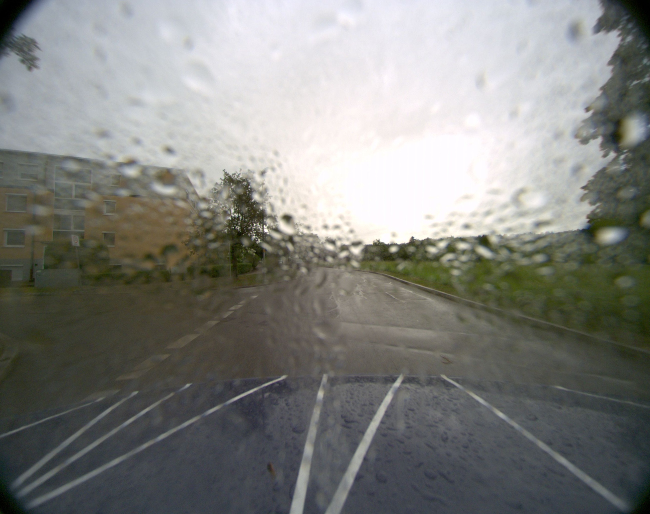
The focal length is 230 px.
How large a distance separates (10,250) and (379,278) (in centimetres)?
2755

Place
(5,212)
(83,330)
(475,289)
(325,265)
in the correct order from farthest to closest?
(325,265), (5,212), (475,289), (83,330)

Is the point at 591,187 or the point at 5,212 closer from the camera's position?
the point at 591,187

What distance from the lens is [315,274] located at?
77.7ft

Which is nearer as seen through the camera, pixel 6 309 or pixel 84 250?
pixel 6 309

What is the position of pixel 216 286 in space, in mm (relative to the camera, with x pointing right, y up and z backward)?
(-6718, -1617, -13900)

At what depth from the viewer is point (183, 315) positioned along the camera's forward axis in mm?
7095

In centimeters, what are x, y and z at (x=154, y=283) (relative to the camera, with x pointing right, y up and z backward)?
(-1273, -175, -1695)

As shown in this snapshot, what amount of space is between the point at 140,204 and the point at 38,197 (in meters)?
6.62

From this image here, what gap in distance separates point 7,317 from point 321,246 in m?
56.0

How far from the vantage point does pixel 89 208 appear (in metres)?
19.0

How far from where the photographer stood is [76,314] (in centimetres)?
731

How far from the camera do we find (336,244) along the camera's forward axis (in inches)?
3037

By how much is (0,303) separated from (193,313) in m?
9.47

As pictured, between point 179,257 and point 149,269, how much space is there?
8.30ft

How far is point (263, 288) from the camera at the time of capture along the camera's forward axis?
13578mm

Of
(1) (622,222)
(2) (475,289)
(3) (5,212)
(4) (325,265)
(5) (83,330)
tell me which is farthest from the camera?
(4) (325,265)

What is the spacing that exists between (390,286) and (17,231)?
91.4ft

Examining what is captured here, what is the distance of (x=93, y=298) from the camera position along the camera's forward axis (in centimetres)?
1073

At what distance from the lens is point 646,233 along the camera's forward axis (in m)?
3.25

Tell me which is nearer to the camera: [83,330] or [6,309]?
[83,330]

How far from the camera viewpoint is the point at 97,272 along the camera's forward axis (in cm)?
1559

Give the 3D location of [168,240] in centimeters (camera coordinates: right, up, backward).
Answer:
(-1438, 178, -2079)
